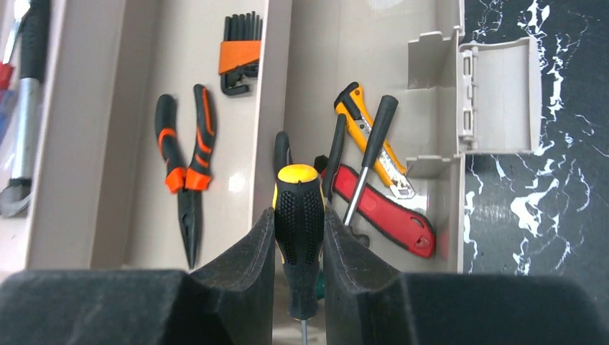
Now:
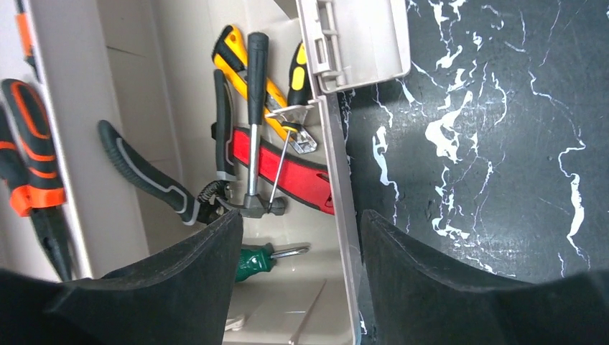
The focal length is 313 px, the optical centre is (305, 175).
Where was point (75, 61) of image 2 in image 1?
[273, 84]
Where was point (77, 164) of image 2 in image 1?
[260, 160]
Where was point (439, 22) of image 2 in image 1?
[541, 119]
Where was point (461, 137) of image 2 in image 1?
[543, 216]
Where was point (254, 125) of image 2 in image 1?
[366, 167]
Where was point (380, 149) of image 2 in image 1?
[466, 210]
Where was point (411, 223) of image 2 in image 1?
hidden
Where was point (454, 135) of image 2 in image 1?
[537, 212]
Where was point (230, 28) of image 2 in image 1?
[356, 84]
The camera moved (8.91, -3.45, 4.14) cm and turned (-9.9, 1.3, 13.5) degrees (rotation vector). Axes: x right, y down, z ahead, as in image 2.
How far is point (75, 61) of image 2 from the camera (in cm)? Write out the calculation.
In image 1: (273, 84)
Lens distortion: small
With the camera's turn undone = (273, 84) rotated by (9.9, -1.3, -13.5) degrees = (235, 34)
Disparity in x = 235 - 75 = 160 px
Pixels from centre = 235 - 305 = -70 px
Depth = (focal length · move right - pixels from centre · move ahead) / disparity = (313 · 8.91 - (-70) · 4.14) / 160 = (2788.83 - (-289.8)) / 160 = 3078.63 / 160 = 19.2 cm
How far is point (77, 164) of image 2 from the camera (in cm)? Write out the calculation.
In image 1: (260, 160)
Lens distortion: small
With the camera's turn undone = (260, 160) rotated by (9.9, -1.3, -13.5) degrees = (243, 117)
Disparity in x = 243 - 77 = 166 px
Pixels from centre = 243 - 305 = -62 px
Depth = (focal length · move right - pixels from centre · move ahead) / disparity = (313 · 8.91 - (-62) · 4.14) / 166 = (2788.83 - (-256.68)) / 166 = 3045.51 / 166 = 18.3 cm
